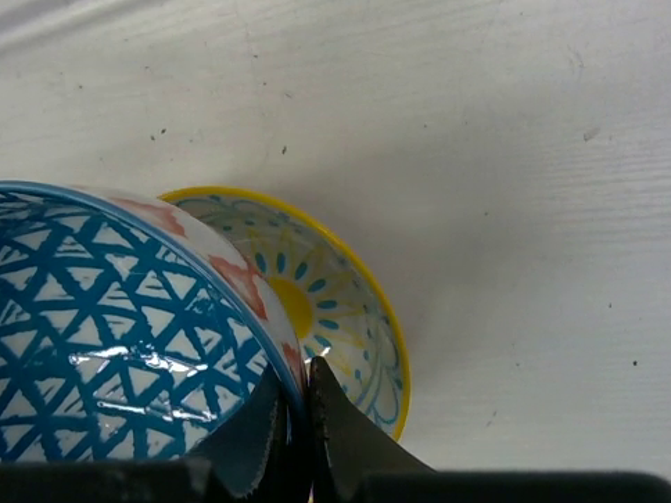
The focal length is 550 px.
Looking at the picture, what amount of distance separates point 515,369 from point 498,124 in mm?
93

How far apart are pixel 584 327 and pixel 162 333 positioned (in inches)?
5.85

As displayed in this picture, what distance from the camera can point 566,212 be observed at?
0.191 metres

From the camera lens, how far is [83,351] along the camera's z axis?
0.158m

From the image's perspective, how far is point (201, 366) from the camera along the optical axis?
161mm

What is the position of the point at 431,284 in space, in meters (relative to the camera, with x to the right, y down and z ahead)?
(0.037, 0.013, 0.212)

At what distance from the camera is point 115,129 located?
0.745 feet

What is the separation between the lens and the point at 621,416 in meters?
0.208

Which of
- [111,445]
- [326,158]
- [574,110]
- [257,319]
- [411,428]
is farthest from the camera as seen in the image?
[411,428]

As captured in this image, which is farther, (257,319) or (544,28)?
(544,28)

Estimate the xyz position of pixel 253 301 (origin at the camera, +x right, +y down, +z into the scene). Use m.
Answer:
(-0.017, 0.010, 0.110)

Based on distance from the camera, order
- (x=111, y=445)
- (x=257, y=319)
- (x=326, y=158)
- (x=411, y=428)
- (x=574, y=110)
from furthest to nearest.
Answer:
(x=411, y=428) → (x=326, y=158) → (x=574, y=110) → (x=111, y=445) → (x=257, y=319)

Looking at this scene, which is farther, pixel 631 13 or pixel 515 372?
pixel 515 372

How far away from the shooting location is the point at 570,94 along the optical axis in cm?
18.0

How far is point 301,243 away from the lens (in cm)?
21.4

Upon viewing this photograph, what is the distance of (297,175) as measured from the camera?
0.697 ft

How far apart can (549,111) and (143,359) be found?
5.94 inches

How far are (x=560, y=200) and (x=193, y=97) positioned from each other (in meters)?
0.140

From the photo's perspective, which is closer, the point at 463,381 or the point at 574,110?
the point at 574,110

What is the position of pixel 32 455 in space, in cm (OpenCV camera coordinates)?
(-8.8, 5.9, 15.0)

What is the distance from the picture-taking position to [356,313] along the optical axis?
0.217 m

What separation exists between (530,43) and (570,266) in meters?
0.076

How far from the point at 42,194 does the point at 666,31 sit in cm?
17.5
